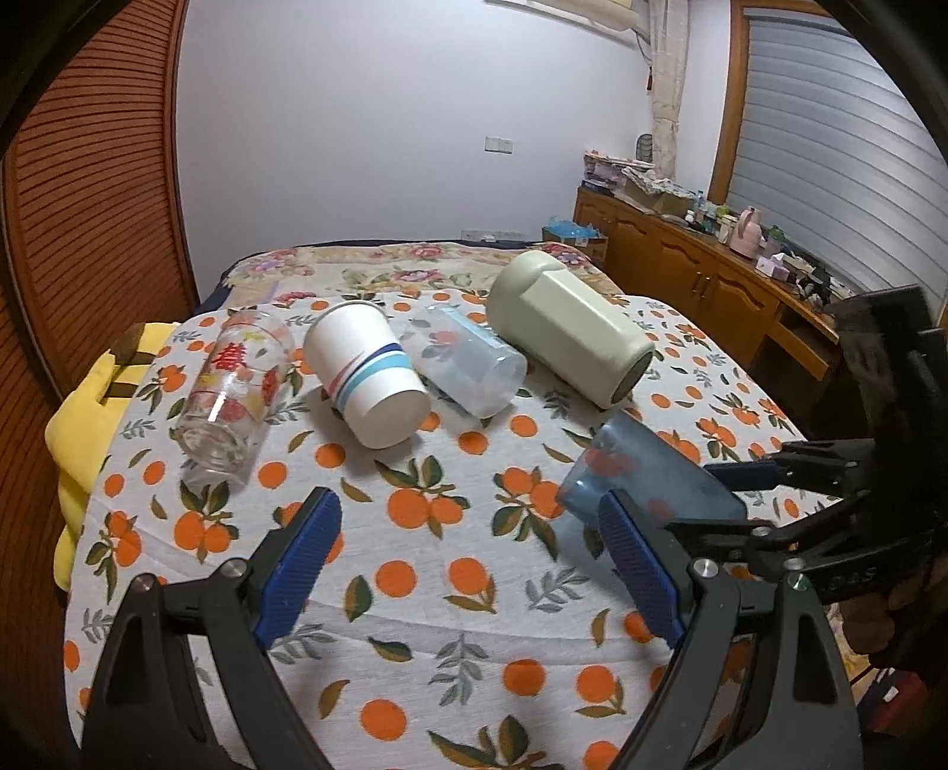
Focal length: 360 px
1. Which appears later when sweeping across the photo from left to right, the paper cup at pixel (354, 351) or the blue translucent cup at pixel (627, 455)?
the blue translucent cup
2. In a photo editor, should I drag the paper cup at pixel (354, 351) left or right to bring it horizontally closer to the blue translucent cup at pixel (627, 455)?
right
